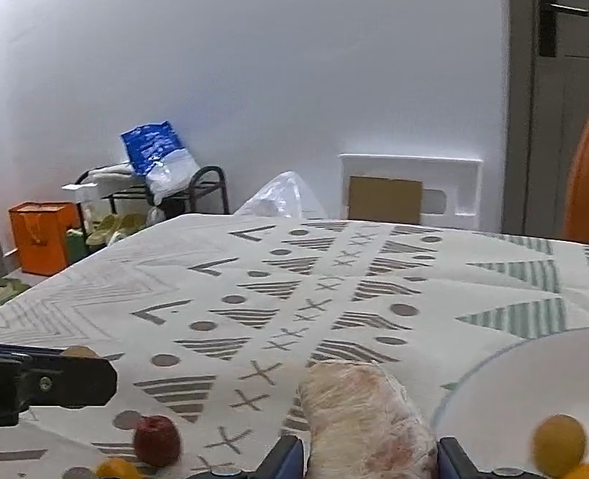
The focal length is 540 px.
Which is closest to the camera between the point at (176, 129) and the point at (398, 199)?
The point at (398, 199).
how far away is the point at (290, 119) from the camera in this shot
A rough figure will do. Don't use digits.
One hundred eighty-five centimetres.
Which has the larger depth value, the point at (286, 184) or the point at (168, 201)?
The point at (168, 201).
What's the z-distance of the point at (358, 64) from the camera? A rough figure will do. Don't use digits.
One hundred sixty-eight centimetres.
Give an estimate of the distance between the point at (286, 184) and the point at (358, 64). A rough figure will do. Don't use digits.
Forty-six centimetres.
Camera distance of the point at (577, 362)? A rough figure will do. Don't use digits.
Twenty-three centimetres.
